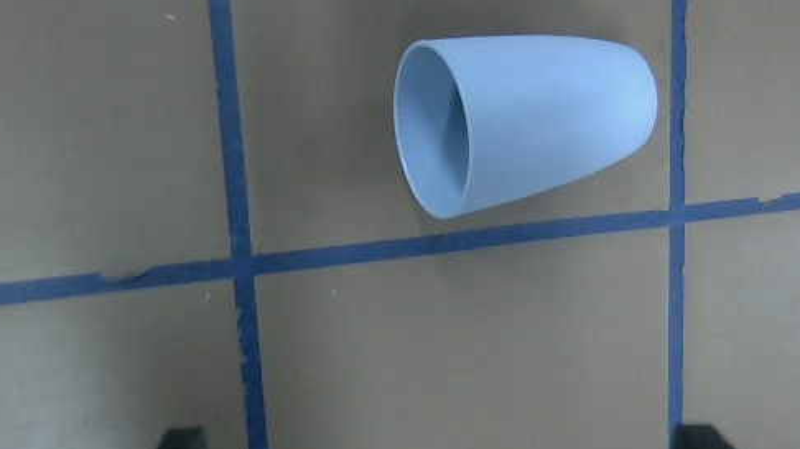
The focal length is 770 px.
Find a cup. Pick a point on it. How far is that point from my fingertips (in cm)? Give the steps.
Where the fingertips would meet: at (437, 447), depth: about 15.9 cm
Cup: at (506, 119), depth: about 31.6 cm
Ahead = object depth - fingertip depth = 31.6 - 15.9 = 15.7 cm
Right of the fingertips: about 3.9 cm
Down from the fingertips: about -9.7 cm
Straight-line distance = sqrt(ahead^2 + right^2 + down^2) = sqrt(15.7^2 + 3.9^2 + (-9.7)^2) = 18.9 cm
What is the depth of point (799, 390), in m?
0.47
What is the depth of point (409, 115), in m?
0.37
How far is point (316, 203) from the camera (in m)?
0.37
